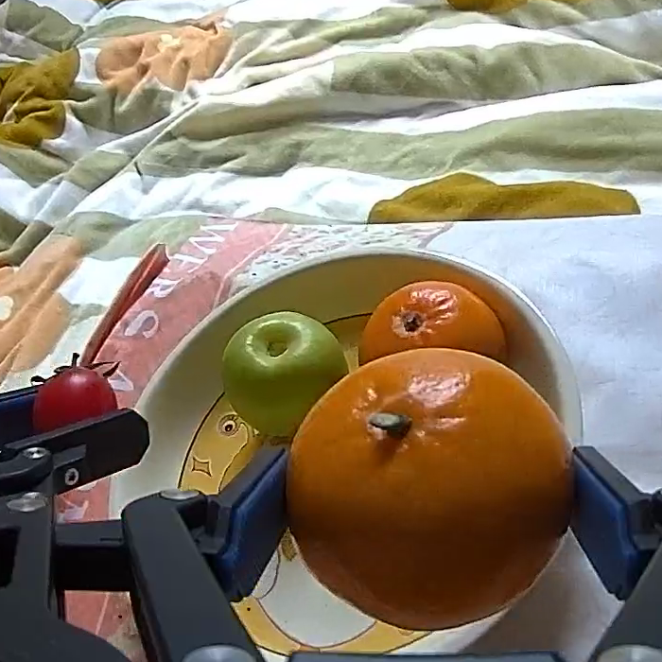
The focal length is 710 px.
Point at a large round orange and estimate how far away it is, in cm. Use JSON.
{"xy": [431, 469], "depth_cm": 11.5}
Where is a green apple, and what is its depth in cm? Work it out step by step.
Pixel: (284, 357)
Edge pixels: (236, 412), (320, 323)
Span in the image = sqrt((320 - 236)**2 + (412 - 323)**2) = 122 px
Physical span ~ 5.1 cm
Depth = focal length * physical span / span in the image = 710 * 5.1 / 122 = 29.7 cm
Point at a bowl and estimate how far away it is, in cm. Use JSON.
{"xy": [200, 444], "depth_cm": 31.6}
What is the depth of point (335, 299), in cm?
33.0
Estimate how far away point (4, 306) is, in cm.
75.3
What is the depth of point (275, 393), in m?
0.275
